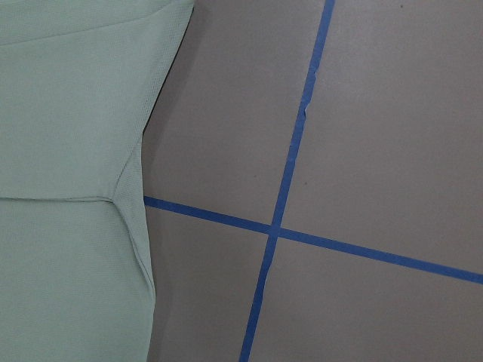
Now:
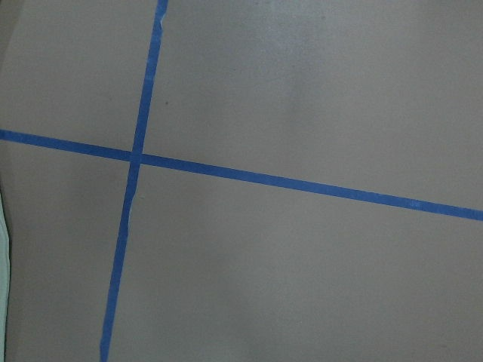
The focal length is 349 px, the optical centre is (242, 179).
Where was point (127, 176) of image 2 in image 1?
[265, 248]
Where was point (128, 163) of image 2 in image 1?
[267, 235]
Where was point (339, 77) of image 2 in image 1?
[467, 167]
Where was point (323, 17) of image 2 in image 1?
[454, 112]
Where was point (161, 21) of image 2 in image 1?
[305, 109]
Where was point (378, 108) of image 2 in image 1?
out of view
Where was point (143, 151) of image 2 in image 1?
[281, 226]
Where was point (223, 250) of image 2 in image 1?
[350, 324]
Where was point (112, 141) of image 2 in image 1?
[253, 215]
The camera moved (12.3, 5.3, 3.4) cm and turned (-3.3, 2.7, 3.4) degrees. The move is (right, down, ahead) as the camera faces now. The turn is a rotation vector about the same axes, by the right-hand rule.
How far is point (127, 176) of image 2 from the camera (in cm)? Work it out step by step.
In image 1: (265, 248)
Lens distortion: small
With the camera's turn undone = (265, 248) rotated by (3.3, -2.7, -3.4) degrees = (252, 226)
Parallax in x = 252 − 127 = 125 px
Pixels from centre = 252 − 242 = 10 px
Depth = (focal length × move right − pixels from centre × move ahead) / parallax = (349 × 12.3 − 10 × 3.4) / 125 = (4292.7 − 34) / 125 = 4258.7 / 125 = 34.1 cm
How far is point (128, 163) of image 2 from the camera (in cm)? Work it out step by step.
In image 1: (267, 235)
Lens distortion: small
With the camera's turn undone = (267, 235) rotated by (3.3, -2.7, -3.4) degrees = (253, 213)
Parallax in x = 253 − 128 = 125 px
Pixels from centre = 253 − 242 = 11 px
Depth = (focal length × move right − pixels from centre × move ahead) / parallax = (349 × 12.3 − 11 × 3.4) / 125 = (4292.7 − 37.4) / 125 = 4255.3 / 125 = 34.0 cm
